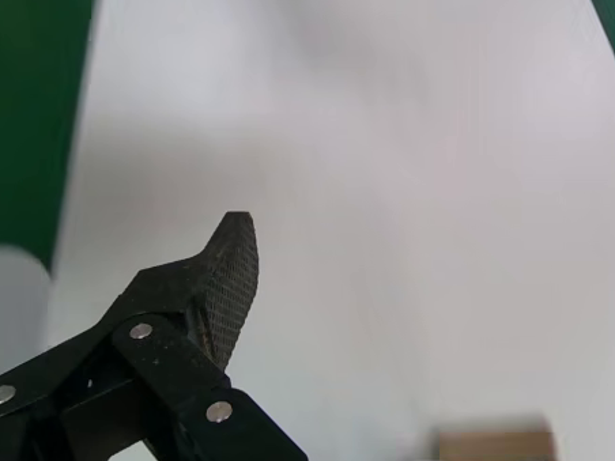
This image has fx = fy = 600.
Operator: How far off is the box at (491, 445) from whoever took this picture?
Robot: 45.8 cm
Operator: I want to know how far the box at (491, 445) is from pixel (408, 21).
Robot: 45.6 cm
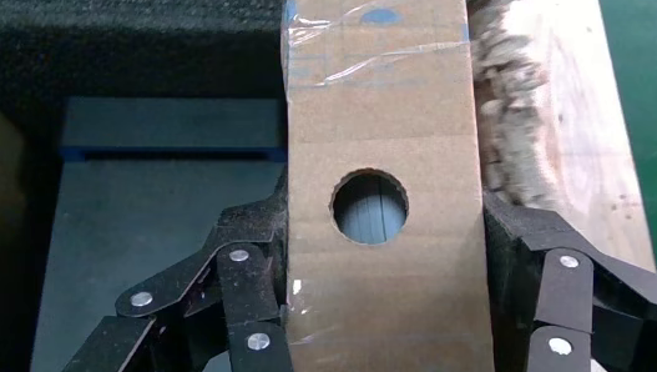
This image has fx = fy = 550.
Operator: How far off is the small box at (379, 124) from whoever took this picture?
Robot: 14.0 cm
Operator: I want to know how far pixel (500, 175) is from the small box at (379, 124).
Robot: 4.6 cm
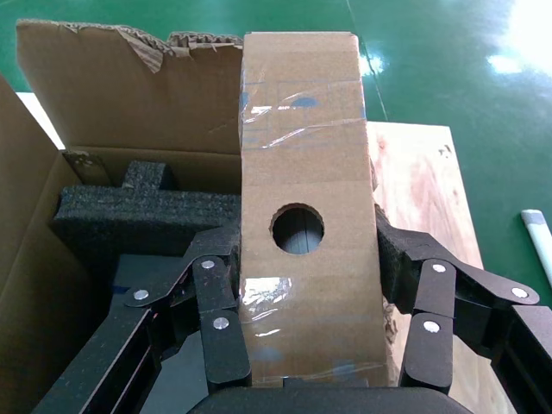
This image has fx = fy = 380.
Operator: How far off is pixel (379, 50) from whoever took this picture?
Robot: 155.0 cm
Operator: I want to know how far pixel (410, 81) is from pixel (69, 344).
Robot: 146.4 cm
